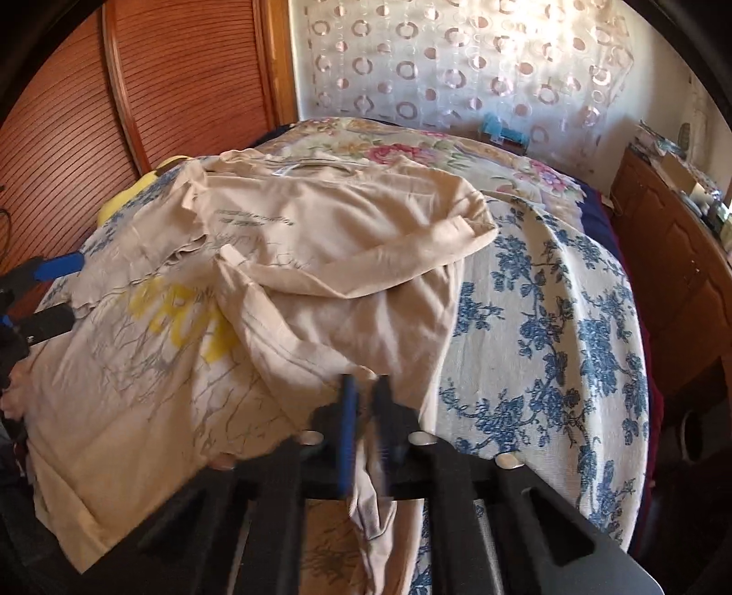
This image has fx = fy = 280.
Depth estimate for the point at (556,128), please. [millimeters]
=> 1209 mm.
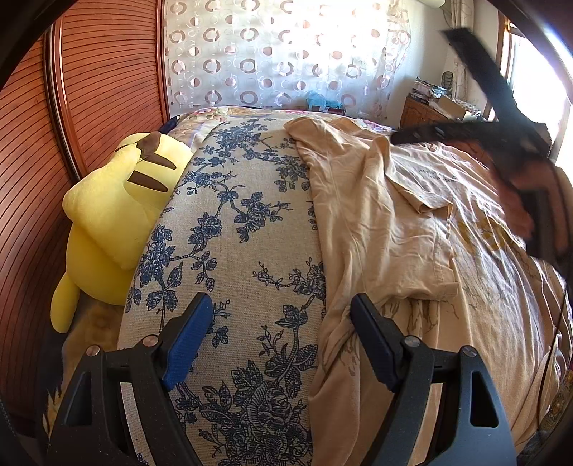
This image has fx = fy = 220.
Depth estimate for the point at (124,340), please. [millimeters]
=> 94 mm.
